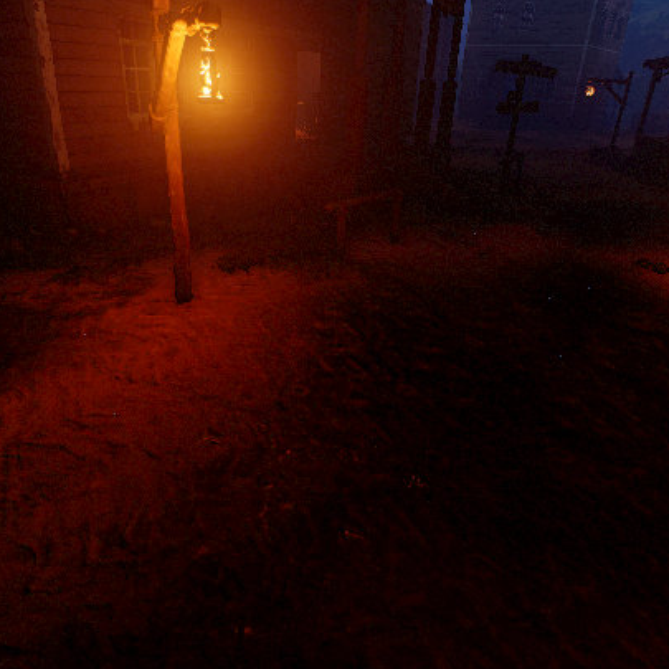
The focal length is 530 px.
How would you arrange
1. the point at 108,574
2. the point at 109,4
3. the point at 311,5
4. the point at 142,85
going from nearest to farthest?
1. the point at 108,574
2. the point at 109,4
3. the point at 311,5
4. the point at 142,85

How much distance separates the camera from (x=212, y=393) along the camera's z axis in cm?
471

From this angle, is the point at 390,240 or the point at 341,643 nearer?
the point at 341,643

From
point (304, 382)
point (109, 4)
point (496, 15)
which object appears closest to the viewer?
point (304, 382)

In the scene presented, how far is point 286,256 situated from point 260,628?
599cm

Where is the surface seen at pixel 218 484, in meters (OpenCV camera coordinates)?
(-0.81, 1.05, 3.70)

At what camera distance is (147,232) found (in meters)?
8.80

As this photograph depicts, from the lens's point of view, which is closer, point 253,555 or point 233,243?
point 253,555

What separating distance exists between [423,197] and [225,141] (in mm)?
4446

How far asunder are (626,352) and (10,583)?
5.97 m

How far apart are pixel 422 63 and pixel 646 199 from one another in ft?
94.4

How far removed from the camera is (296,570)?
3.09m

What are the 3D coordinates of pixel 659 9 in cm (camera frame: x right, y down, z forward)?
(3463, -3470, 5671)

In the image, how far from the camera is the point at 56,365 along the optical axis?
5014 millimetres

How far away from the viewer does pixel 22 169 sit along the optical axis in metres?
8.18

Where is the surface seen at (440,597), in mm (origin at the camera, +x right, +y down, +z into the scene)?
(588, 1468, 2985)

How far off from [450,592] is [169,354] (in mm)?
3544

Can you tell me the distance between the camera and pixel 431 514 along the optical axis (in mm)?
3542

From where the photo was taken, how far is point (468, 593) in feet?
9.86

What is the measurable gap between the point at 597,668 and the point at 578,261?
7.44m

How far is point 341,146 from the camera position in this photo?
553 inches

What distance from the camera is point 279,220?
10.0 meters
